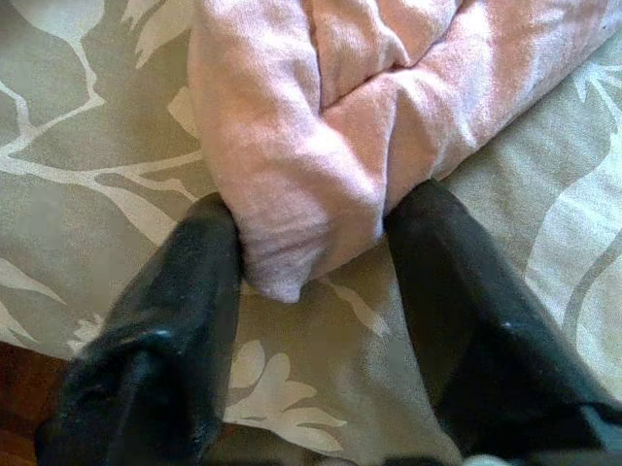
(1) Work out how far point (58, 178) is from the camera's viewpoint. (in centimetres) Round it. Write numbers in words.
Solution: Eleven centimetres
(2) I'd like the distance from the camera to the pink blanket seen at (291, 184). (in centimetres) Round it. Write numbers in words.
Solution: Eight centimetres
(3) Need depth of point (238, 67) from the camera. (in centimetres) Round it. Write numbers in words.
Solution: Eight centimetres
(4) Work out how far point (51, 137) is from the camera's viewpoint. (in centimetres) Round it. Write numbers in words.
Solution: Eleven centimetres
